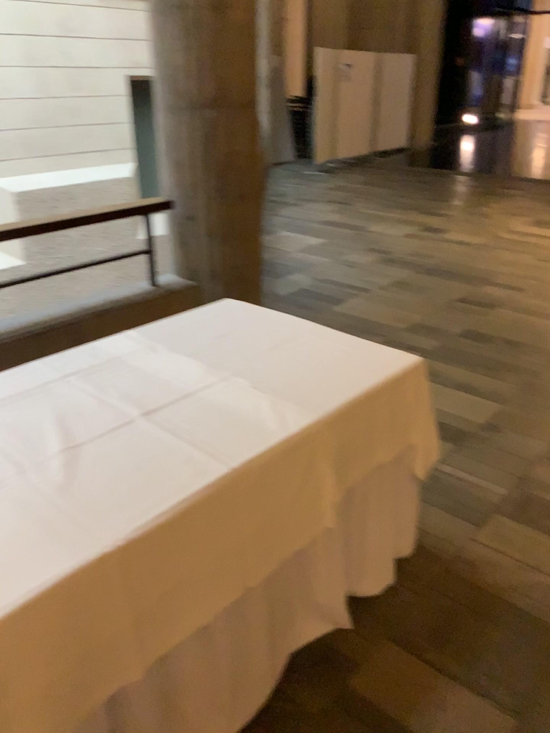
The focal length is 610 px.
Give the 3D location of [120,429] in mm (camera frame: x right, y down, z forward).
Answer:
(-367, 170, 1451)

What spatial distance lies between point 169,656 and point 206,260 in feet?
7.55

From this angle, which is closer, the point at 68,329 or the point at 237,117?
the point at 68,329

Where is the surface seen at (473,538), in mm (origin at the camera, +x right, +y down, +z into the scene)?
(712, 644, 2172)

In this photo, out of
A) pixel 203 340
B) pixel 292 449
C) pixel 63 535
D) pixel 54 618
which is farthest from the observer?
pixel 203 340

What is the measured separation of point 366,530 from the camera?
1.95 m

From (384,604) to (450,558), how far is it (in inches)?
12.9

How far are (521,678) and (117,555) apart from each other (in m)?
1.22

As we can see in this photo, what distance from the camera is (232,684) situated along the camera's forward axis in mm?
1535

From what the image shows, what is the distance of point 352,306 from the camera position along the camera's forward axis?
4352mm

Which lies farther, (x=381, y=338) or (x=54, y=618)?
(x=381, y=338)

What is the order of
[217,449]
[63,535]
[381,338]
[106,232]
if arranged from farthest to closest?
[381,338] → [106,232] → [217,449] → [63,535]

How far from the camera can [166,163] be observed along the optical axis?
3084 millimetres

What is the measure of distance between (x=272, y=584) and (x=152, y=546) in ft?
1.81

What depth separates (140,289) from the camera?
329 cm

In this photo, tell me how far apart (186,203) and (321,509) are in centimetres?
205

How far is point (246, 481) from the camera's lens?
4.56 ft

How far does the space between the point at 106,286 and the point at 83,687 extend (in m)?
2.30

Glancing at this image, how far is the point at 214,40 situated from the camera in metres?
2.90

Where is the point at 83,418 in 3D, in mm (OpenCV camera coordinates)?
(-472, 147, 1500)

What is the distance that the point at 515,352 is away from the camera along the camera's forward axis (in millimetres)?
3570

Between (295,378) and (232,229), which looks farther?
(232,229)

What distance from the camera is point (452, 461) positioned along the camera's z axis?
8.52 feet
